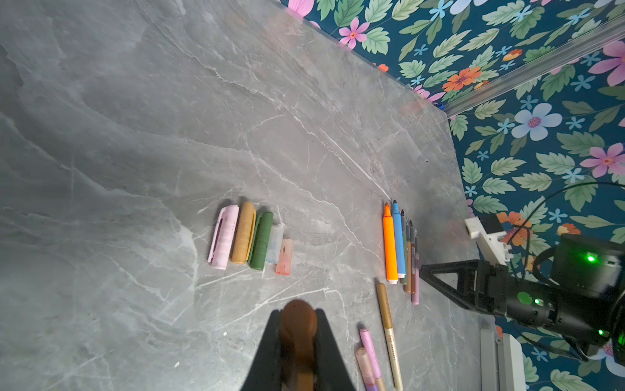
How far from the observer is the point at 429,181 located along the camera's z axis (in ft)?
1.688

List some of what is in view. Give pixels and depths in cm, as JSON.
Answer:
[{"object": "caps", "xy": [248, 236], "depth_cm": 21.8}, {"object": "worktop", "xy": [135, 135], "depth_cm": 19.0}, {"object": "brown cap", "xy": [298, 338], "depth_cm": 7.3}]

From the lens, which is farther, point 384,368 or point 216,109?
point 384,368

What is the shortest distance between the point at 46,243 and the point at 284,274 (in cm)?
18.3

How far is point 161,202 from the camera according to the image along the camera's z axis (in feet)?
0.626

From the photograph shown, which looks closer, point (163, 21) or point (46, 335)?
point (46, 335)

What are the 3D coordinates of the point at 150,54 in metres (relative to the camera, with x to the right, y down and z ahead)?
(-0.144, -0.129, 0.210)

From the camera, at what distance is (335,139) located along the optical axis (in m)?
0.345

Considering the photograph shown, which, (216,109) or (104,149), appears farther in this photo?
(216,109)

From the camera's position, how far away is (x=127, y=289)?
16.6 centimetres

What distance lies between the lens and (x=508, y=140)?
0.610 metres

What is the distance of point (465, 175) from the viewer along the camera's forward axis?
0.689 meters

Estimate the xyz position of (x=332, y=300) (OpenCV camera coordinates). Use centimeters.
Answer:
(4.1, 12.2, 27.6)

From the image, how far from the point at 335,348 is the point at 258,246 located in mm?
162

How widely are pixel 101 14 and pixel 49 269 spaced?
0.668 feet

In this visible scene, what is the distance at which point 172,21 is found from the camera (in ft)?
0.754

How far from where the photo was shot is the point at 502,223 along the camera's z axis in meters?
0.619

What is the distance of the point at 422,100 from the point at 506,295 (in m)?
0.476
